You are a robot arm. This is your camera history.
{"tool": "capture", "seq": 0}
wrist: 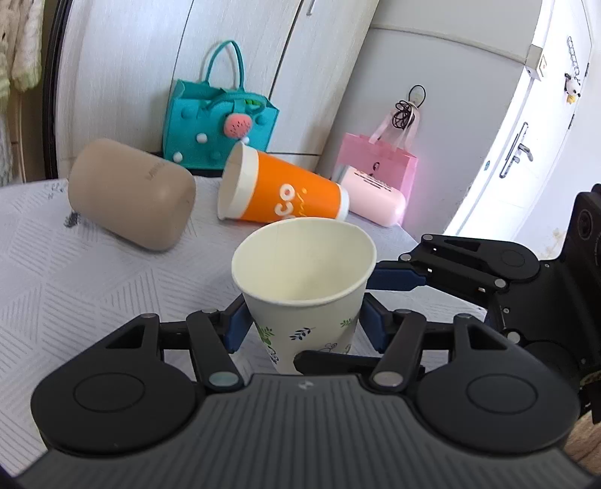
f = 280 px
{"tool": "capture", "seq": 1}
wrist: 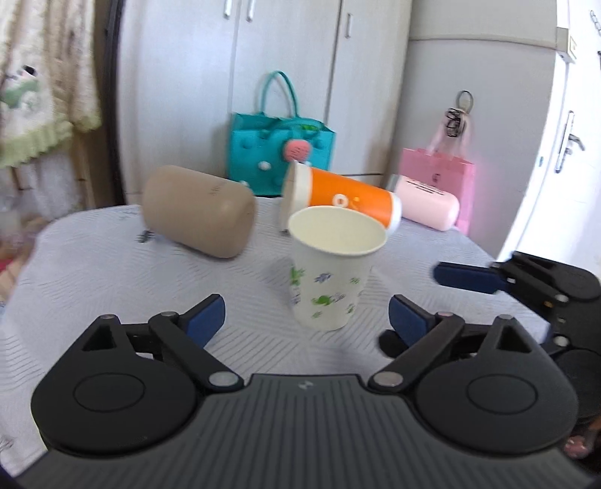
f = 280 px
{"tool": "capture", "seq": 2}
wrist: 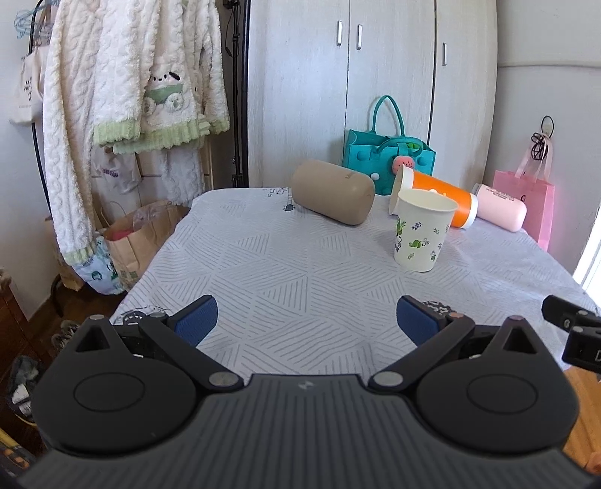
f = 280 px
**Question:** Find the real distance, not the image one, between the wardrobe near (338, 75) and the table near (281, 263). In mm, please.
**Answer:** About 819 millimetres apart.

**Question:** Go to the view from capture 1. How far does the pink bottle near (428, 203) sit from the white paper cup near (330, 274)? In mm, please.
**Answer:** approx 267 millimetres

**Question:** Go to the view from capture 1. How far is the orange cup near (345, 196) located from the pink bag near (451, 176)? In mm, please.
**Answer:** roughly 673 millimetres

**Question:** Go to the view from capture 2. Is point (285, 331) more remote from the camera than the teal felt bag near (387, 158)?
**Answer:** No.

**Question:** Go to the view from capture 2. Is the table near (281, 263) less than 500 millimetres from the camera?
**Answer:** Yes.

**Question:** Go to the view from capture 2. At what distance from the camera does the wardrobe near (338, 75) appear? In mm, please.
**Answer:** About 863 millimetres from the camera.

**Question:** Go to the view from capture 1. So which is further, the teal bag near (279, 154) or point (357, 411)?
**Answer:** The teal bag near (279, 154) is deeper.

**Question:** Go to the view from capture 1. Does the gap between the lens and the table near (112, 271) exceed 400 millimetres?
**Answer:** No.

